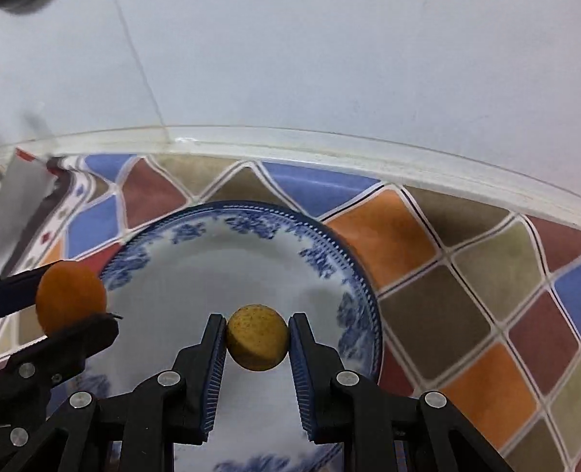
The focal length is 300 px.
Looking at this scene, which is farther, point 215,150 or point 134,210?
point 134,210

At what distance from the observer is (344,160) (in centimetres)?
22.0

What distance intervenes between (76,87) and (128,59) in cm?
9.0

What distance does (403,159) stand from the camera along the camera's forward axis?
0.21 meters

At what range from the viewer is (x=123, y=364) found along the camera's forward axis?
6.80 inches

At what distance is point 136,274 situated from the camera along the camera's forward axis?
0.700 feet

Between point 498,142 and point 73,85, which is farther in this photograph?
point 73,85

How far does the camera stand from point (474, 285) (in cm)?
19.7

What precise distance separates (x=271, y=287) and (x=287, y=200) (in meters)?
0.07

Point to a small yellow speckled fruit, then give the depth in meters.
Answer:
(257, 336), 0.104 meters

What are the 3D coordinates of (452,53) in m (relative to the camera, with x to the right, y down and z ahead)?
(0.102, -0.110, 0.137)

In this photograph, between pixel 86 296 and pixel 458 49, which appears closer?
pixel 86 296

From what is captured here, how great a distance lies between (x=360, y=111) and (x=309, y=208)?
0.272ft

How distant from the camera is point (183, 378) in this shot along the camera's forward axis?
7.3 centimetres

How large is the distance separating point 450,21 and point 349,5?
61mm

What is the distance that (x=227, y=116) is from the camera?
22.5 cm

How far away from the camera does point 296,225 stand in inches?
8.84

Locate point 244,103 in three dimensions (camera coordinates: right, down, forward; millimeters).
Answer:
(-34, -102, 212)
